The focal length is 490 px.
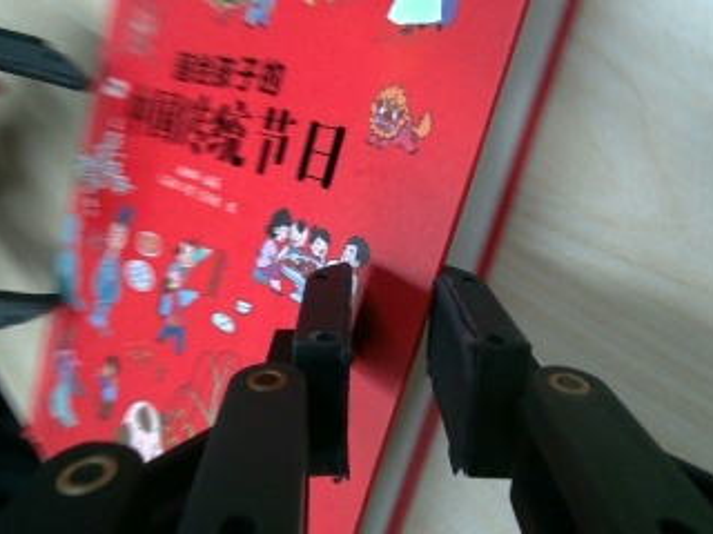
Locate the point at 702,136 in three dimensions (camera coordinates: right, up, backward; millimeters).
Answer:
(74, 28, -105)

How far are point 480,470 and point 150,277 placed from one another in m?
0.14

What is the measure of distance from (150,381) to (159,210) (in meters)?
0.06

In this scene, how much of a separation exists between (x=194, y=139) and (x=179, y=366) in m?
0.08

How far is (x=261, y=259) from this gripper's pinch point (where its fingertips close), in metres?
0.04

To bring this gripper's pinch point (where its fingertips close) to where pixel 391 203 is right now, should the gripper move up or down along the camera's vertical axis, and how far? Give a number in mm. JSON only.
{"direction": "up", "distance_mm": 20}

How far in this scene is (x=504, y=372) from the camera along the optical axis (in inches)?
2.75

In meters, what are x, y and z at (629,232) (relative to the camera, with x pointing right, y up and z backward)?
(0.062, 0.008, -0.111)

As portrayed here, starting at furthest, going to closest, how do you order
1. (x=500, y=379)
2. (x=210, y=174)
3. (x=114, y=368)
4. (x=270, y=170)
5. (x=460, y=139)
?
(x=114, y=368)
(x=210, y=174)
(x=270, y=170)
(x=460, y=139)
(x=500, y=379)

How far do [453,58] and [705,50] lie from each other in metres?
0.06

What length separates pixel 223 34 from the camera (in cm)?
15.1

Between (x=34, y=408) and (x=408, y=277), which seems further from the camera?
(x=34, y=408)

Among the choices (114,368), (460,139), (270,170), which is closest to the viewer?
(460,139)

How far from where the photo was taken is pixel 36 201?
231 mm

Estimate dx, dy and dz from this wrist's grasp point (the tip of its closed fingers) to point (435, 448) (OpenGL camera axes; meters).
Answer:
(0.016, -0.043, -0.021)

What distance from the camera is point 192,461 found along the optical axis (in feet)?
0.21

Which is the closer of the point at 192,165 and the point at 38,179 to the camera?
the point at 192,165

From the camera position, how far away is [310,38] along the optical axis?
0.12 metres

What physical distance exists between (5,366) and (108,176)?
13.5 cm

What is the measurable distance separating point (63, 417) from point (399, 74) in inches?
7.60

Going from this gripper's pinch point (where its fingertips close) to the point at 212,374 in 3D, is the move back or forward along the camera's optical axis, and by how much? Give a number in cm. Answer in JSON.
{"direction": "forward", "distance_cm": 3.4}

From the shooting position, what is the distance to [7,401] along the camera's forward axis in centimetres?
34.9

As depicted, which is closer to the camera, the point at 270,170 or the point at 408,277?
the point at 408,277

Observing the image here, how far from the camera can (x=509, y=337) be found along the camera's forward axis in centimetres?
7.2

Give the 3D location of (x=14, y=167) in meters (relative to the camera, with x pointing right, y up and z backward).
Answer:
(-0.175, 0.051, -0.241)

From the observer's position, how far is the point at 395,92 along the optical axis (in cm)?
10.7

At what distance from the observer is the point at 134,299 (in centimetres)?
17.5
